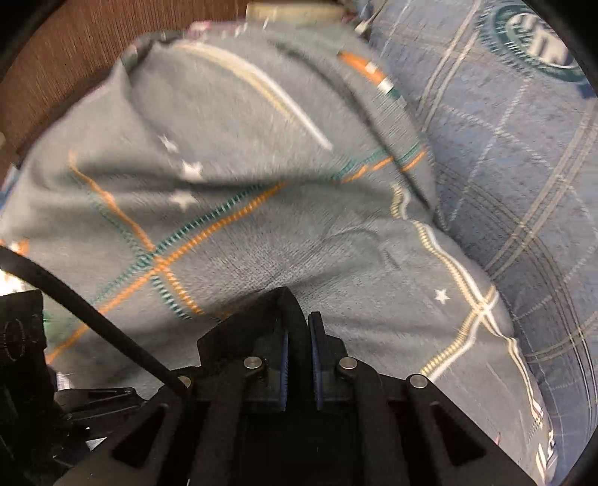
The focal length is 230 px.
**Question:** Could you estimate how far the surface at (x=311, y=197) is from the camera, in centimeters?
**Answer:** 17.0 centimeters

**Question:** What's the z-distance of the surface at (x=425, y=292) from the camera, in centimeters?
**Answer:** 18.4 centimeters

**Question:** Quick one: the surface at (x=223, y=135) nearer the lens than the surface at (x=427, y=277)? Write 1 for yes and 0 for no.
**Answer:** 1

**Question:** Estimate depth: the surface at (x=268, y=167). I need it in centimeters.
**Answer:** 13.5 centimeters

**Question:** I want to know how far the surface at (x=480, y=159) is from the camera. I need it in centimeters.
**Answer:** 15.3 centimeters

**Question:** For this image, is the surface at (x=266, y=119) less than 29 centimeters away from the camera? Write 1 for yes and 0 for no.
**Answer:** 1

**Question:** Distance between the surface at (x=268, y=167) and the surface at (x=480, y=159) please
I need it in centimeters.
**Answer:** 20.0 centimeters

**Question:** I need the actual distance from the surface at (x=425, y=292) to the surface at (x=266, y=119), not the on-screen one. I need it in centimeters.
**Answer:** 19.2 centimeters

